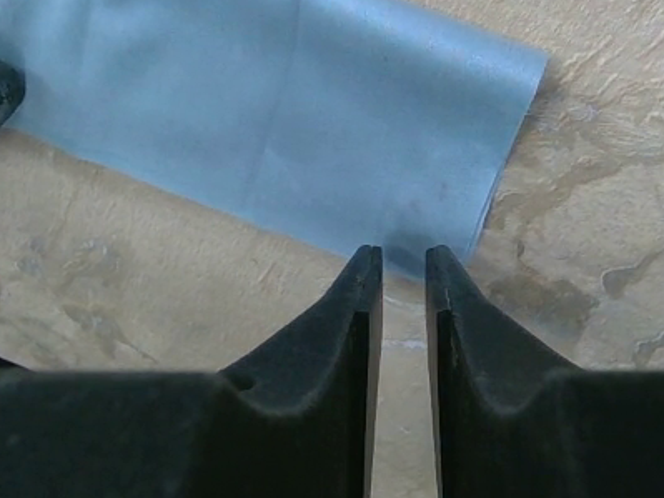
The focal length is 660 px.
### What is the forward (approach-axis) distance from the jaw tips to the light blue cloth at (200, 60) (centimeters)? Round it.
About 3 cm.

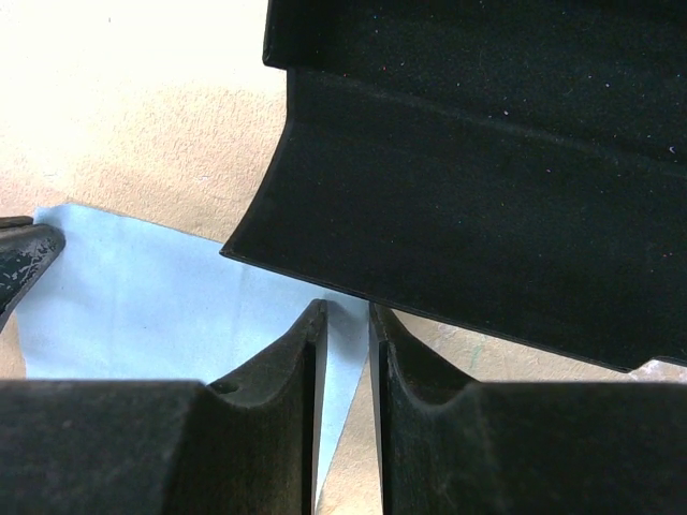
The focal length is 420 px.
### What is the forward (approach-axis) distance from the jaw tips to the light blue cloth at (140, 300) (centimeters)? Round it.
About 1 cm.

